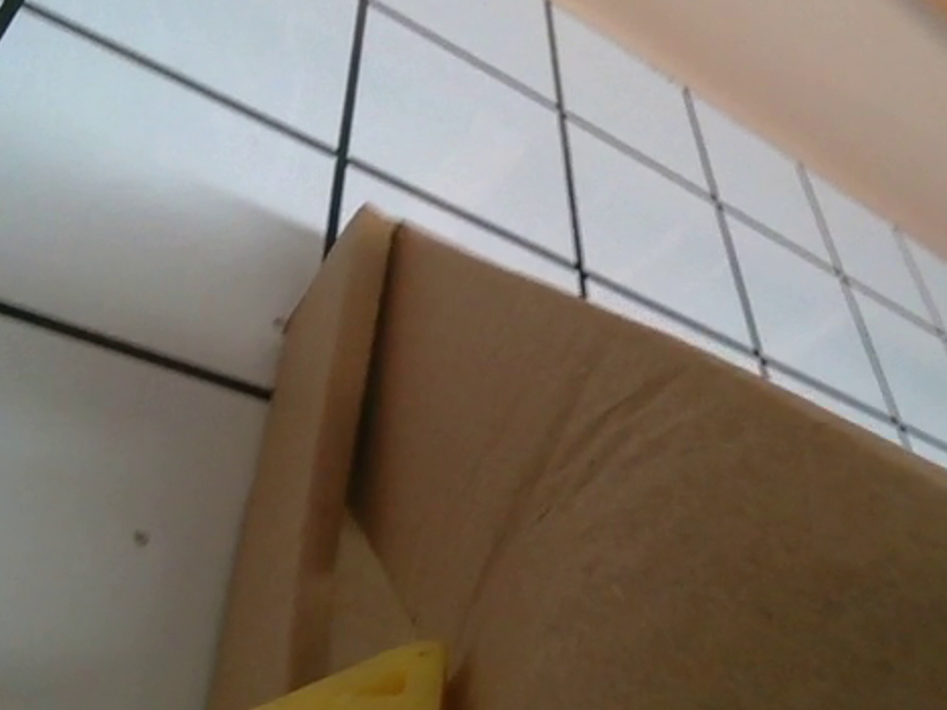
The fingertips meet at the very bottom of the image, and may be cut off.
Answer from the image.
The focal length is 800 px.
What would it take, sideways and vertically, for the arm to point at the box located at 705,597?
Roughly 0.6 inches to the right and 1.4 inches up.
